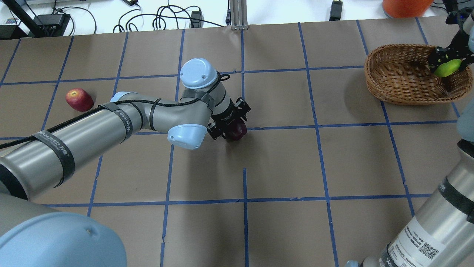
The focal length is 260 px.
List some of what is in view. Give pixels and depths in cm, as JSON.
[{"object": "black power adapter", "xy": [56, 25], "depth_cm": 122.6}, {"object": "orange round object", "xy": [396, 9], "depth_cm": 110.1}, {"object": "aluminium frame post", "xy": [238, 8], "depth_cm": 97.2}]
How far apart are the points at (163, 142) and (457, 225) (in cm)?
77.0
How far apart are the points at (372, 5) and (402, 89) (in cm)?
53.2
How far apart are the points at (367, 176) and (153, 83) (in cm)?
81.1
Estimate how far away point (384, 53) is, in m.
0.92
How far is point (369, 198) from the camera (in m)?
0.77
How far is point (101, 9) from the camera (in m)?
1.29
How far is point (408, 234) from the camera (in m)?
0.43
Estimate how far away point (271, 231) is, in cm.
74.4
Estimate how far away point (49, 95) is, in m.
0.99
